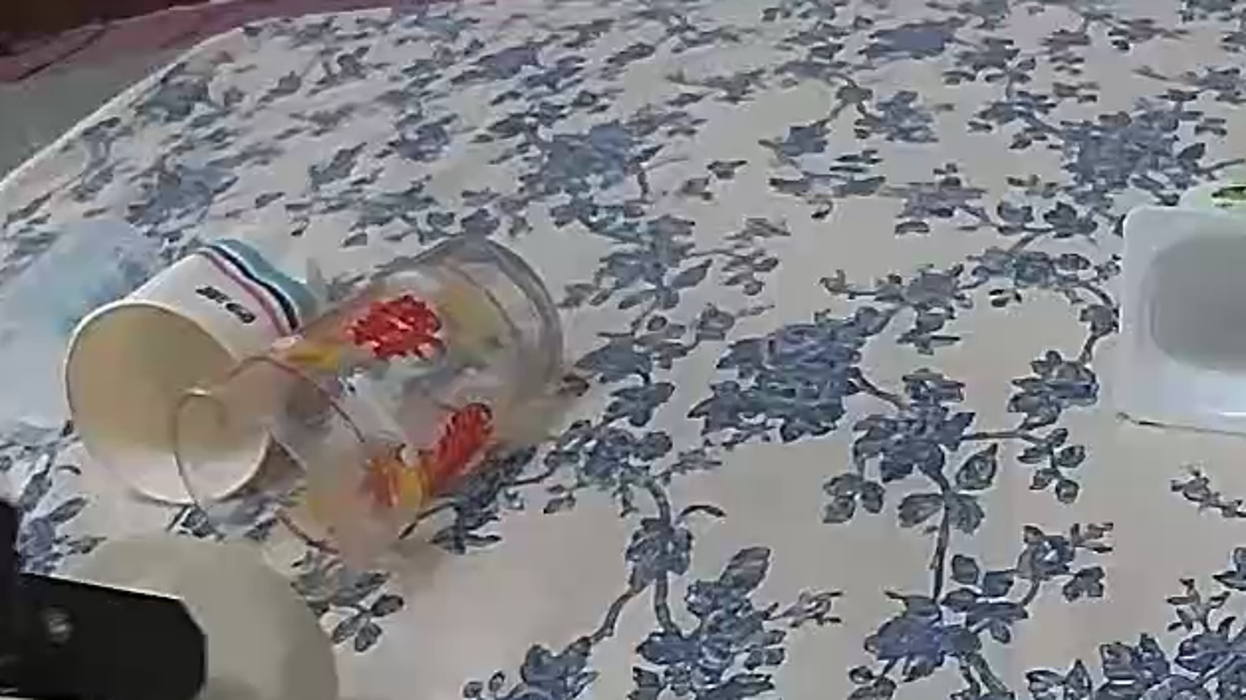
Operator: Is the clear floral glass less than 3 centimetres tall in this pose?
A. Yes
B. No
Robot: B.
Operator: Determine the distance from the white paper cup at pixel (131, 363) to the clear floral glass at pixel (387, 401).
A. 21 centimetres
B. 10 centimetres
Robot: B.
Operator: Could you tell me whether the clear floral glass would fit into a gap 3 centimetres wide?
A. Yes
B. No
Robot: B.
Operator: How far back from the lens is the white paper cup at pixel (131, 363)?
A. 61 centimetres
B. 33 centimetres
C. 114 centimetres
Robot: B.
